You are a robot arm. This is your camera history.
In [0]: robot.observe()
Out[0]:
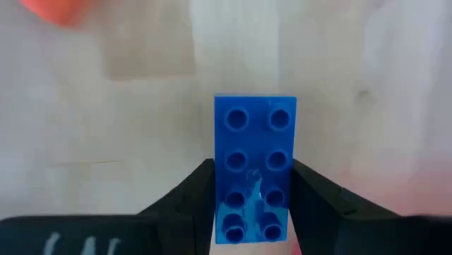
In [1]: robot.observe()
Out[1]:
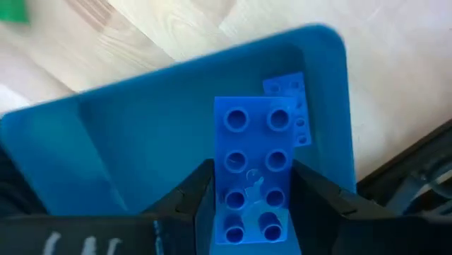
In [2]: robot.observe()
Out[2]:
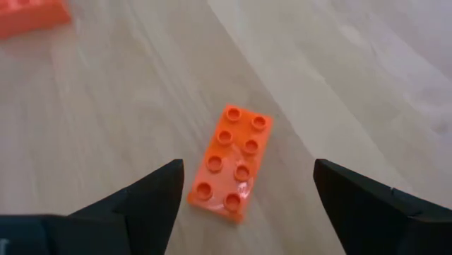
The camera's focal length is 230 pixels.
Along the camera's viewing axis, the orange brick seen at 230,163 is 13cm out.
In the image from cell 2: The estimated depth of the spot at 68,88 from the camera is 17cm.
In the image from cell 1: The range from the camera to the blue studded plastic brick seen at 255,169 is 9cm.
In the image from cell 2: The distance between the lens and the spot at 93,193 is 14cm.
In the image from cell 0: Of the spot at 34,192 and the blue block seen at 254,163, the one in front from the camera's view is the blue block seen at 254,163.
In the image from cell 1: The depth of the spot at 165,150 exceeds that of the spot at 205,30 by 5cm.
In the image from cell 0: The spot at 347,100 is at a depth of 14cm.
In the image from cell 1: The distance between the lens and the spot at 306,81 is 20cm.
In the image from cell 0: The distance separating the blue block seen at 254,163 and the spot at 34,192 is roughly 14cm.
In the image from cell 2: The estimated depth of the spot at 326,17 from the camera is 21cm.
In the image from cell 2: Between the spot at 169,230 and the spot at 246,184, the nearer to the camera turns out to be the spot at 169,230.
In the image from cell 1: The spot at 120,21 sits 20cm from the camera.
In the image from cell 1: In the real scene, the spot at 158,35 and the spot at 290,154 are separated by 17cm, point to point.
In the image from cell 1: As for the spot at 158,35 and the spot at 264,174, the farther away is the spot at 158,35.
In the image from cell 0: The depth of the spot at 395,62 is 13cm.
